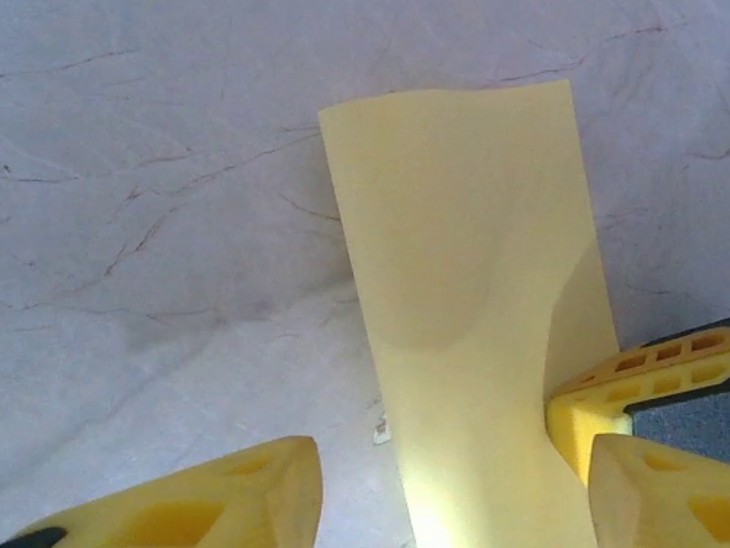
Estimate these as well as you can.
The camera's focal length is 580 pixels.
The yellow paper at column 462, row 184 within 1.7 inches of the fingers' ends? No
